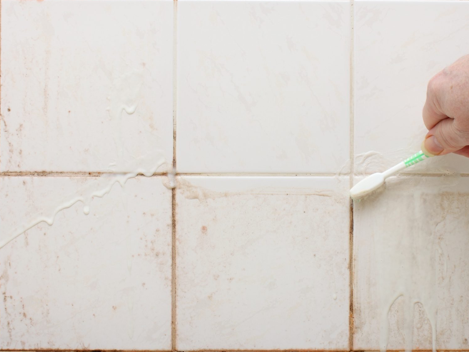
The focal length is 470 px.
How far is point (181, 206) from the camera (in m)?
0.398
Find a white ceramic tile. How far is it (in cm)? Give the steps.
Location: (85, 83)
Edge pixels: (2, 154), (172, 10)
Size in the image = sqrt((172 - 2)^2 + (154 - 10)^2) = 223 px
Actual size: about 19.1 cm
Depth = focal length * actual size / size in the image = 470 * 19.1 / 223 = 40.3 cm
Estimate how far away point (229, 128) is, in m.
0.400
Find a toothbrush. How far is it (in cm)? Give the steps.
Location: (384, 175)
Edge pixels: (350, 195), (427, 151)
Size in the image = sqrt((427 - 350)^2 + (195 - 151)^2) = 89 px
Actual size: about 7.4 cm
Depth = focal length * actual size / size in the image = 470 * 7.4 / 89 = 39.1 cm
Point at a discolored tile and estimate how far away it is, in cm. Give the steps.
Location: (85, 264)
Edge pixels: (0, 193), (170, 334)
Size in the image = sqrt((170 - 0)^2 + (334 - 193)^2) = 221 px
Actual size: about 18.8 cm
Depth = focal length * actual size / size in the image = 470 * 18.8 / 221 = 40.0 cm
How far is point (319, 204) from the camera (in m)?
0.399
